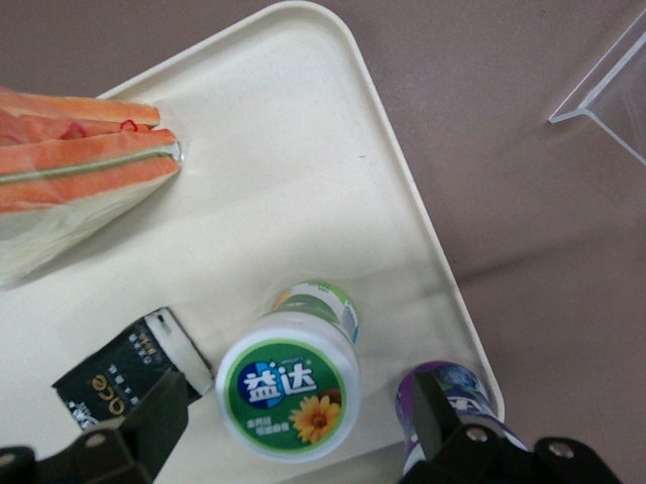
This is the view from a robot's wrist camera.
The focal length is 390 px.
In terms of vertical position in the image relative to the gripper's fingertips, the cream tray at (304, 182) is further up.
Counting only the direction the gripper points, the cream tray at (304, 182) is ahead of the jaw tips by 0.071 meters.
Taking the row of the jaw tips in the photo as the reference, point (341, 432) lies below it.
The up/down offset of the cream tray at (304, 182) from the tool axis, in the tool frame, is 0.078 meters up.
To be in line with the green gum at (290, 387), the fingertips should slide 0.004 meters left.
